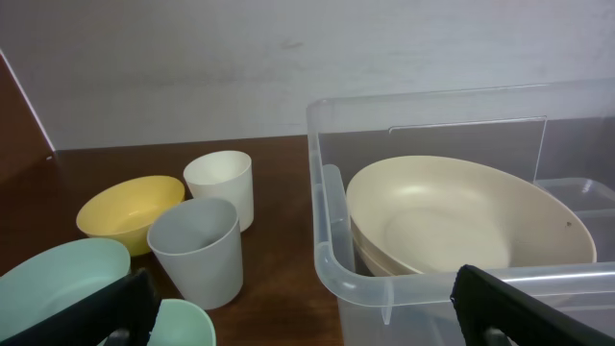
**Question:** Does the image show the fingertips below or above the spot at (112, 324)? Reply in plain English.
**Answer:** The fingertips appear above the spot at (112, 324) in the image.

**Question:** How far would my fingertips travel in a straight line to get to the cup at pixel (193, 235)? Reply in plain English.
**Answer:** Straight-line range from the fingertips to the cup at pixel (193, 235): 23.3 cm.

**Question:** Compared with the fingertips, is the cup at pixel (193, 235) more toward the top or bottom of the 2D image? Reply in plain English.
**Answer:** The cup at pixel (193, 235) is nearer the top of the 2D image than the fingertips.

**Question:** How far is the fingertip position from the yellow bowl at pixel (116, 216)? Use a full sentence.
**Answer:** The yellow bowl at pixel (116, 216) sits 39.0 cm from the gripper's fingertips.

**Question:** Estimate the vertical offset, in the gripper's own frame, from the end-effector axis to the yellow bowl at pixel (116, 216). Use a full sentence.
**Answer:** The up/down offset of the yellow bowl at pixel (116, 216) from the tool axis, in the gripper's own frame, is 15.2 cm down.

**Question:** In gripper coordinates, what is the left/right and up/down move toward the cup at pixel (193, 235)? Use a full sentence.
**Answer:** To line the gripper up with the cup at pixel (193, 235) in its own frame, it should move 11.0 cm left and 11.3 cm down.

